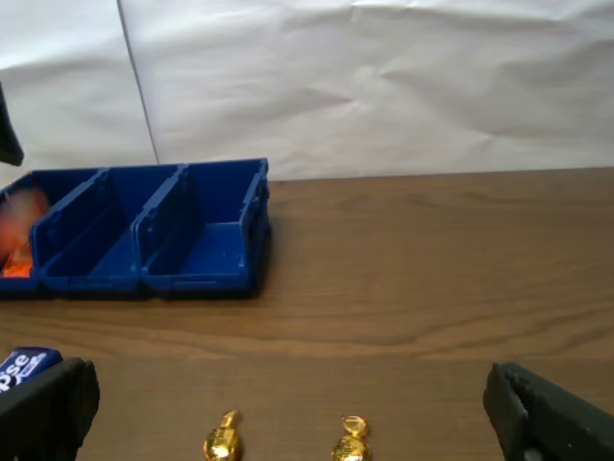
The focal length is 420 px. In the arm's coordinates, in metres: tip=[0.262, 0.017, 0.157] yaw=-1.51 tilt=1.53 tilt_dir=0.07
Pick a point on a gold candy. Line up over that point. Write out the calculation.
Gold candy: at (223, 443)
Spot straight below the gripper: below the image
Error right in the image ≈ -0.060 m
Error up in the image ≈ 0.082 m
Image right, in the arm's axes = (cos(yaw), sin(yaw)) = (cos(-1.51), sin(-1.51)) = (0.061, -0.998)
Image up, in the arm's axes = (-sin(yaw), cos(yaw)) = (0.998, 0.061)
Move = error right × image right + error up × image up = -0.060 × (0.061, -0.998) + 0.082 × (0.998, 0.061) = (0.078, 0.065) m
Target = tip + move = (0.262, 0.017) + (0.078, 0.065) = (0.340, 0.082) m
Length of the move = √(0.078² + 0.065²) = 0.102 m
Lined up already (within 0.02 m)? 0.102 ≥ 0.02, so no
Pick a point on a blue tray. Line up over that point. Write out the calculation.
Blue tray: at (149, 229)
Spot straight below the gripper: below the image
Error right in the image ≈ -0.150 m
Error up in the image ≈ 0.258 m
Image right, in the arm's axes = (cos(yaw), sin(yaw)) = (cos(-1.51), sin(-1.51)) = (0.061, -0.998)
Image up, in the arm's axes = (-sin(yaw), cos(yaw)) = (0.998, 0.061)
Move = error right × image right + error up × image up = -0.150 × (0.061, -0.998) + 0.258 × (0.998, 0.061) = (0.248, 0.165) m
Target = tip + move = (0.262, 0.017) + (0.248, 0.165) = (0.510, 0.182) m
Length of the move = √(0.248² + 0.165²) = 0.298 m
Lined up already (within 0.02 m)? 0.298 ≥ 0.02, so no
